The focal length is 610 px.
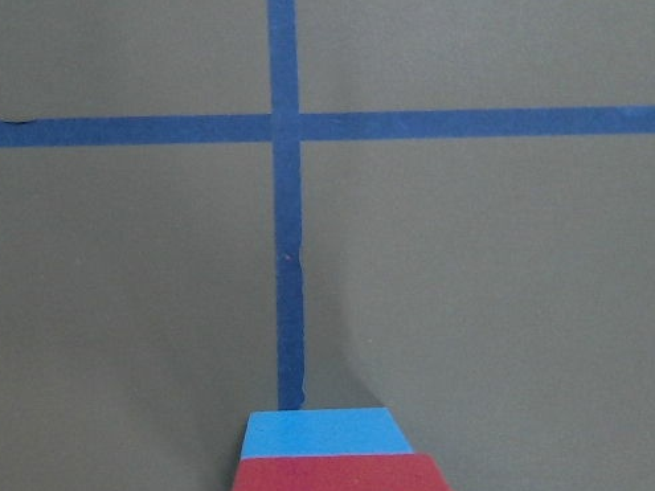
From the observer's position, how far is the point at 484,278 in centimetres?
22.7

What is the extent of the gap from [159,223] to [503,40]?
0.141 metres

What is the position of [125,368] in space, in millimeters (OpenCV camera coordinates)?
(-73, 45, 219)

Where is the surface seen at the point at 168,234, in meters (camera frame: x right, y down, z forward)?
(-0.057, -0.004, 0.219)

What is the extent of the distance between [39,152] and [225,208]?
0.070 m

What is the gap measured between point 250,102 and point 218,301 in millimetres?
73

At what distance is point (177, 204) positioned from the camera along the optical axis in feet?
0.721

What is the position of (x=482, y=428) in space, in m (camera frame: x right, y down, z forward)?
(0.057, 0.067, 0.227)

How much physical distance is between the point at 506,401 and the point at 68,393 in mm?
160

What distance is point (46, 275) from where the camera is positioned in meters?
0.217

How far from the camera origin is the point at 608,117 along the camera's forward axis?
9.05 inches

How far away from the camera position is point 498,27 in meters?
0.227

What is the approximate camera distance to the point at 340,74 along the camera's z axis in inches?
8.80

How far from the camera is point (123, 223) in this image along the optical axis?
0.717ft

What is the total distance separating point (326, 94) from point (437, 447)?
135 millimetres

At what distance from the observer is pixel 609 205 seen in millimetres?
230

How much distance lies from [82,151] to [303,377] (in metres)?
0.114

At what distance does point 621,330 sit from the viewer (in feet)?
0.757
